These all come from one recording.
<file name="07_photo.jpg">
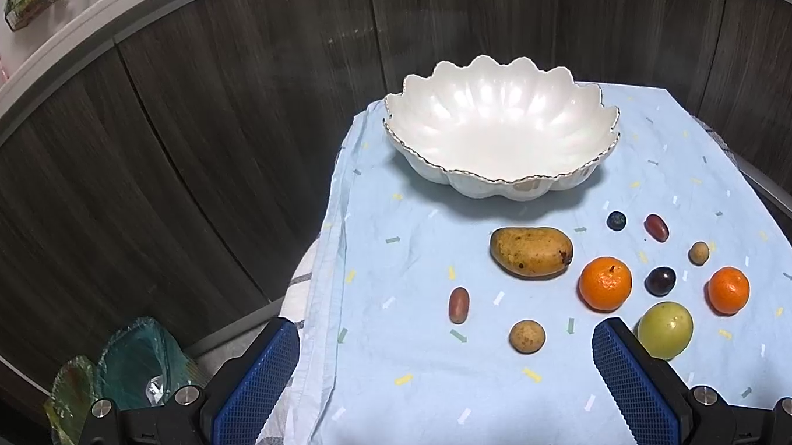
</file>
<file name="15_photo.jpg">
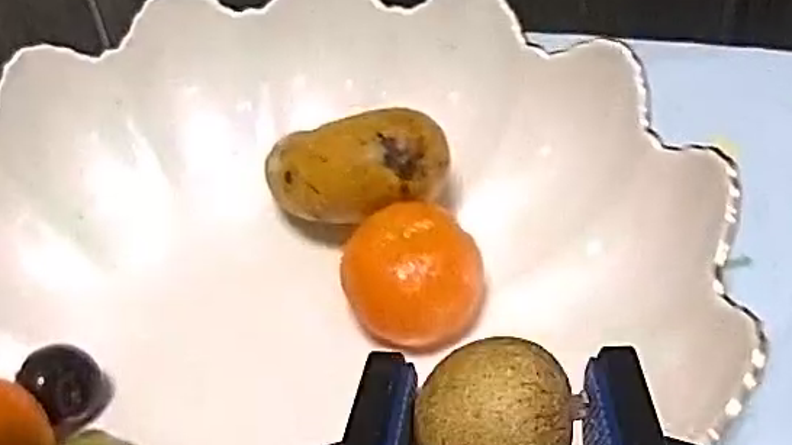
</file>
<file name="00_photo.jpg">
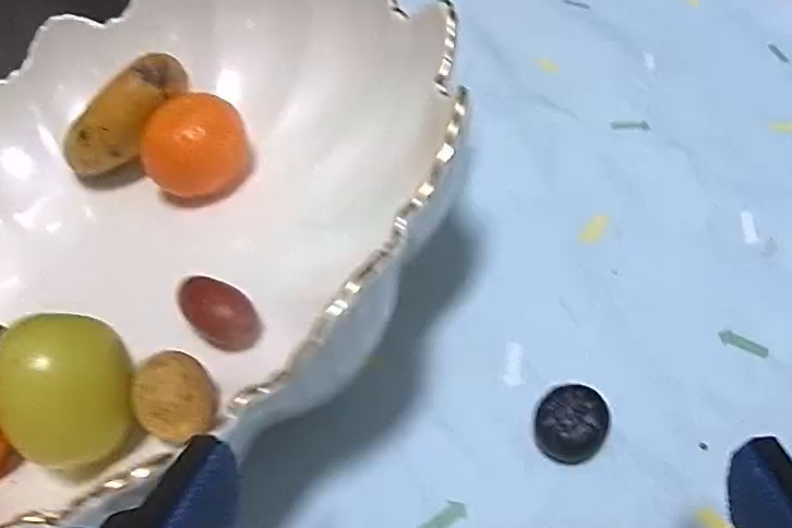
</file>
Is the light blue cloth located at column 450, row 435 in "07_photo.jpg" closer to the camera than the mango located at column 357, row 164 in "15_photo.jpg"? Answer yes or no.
yes
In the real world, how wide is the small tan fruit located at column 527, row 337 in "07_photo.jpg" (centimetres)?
2.7 cm
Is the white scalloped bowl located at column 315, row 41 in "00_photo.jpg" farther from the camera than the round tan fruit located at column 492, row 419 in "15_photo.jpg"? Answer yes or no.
yes
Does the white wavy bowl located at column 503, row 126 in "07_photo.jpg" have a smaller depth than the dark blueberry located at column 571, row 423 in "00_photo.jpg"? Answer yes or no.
no
